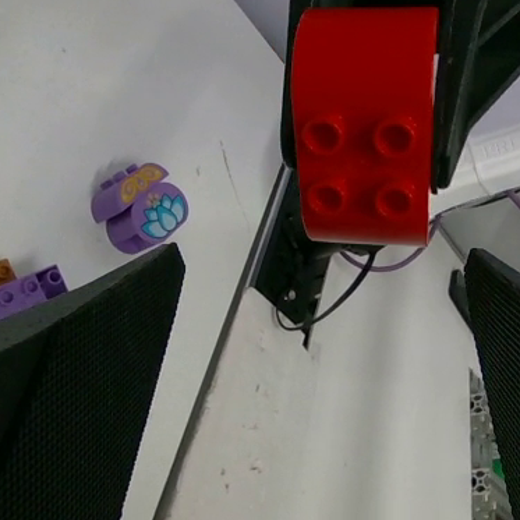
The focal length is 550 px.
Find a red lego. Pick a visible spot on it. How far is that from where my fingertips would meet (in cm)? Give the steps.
Where the fingertips would meet: at (320, 256), depth ≈ 14.9 cm
Red lego: at (365, 126), depth ≈ 12.0 cm
Ahead = object depth - fingertip depth = 12.0 - 14.9 = -2.9 cm
Right of the fingertips ≈ 1.1 cm
Down from the fingertips ≈ -3.2 cm
Distance = √(ahead² + right² + down²) = √((-2.9)² + 1.1² + (-3.2)²) = 4.5 cm
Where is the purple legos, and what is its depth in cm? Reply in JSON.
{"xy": [9, 287], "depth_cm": 31.9}
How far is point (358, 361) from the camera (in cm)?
65.6
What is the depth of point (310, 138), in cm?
12.3
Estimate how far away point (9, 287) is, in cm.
31.9
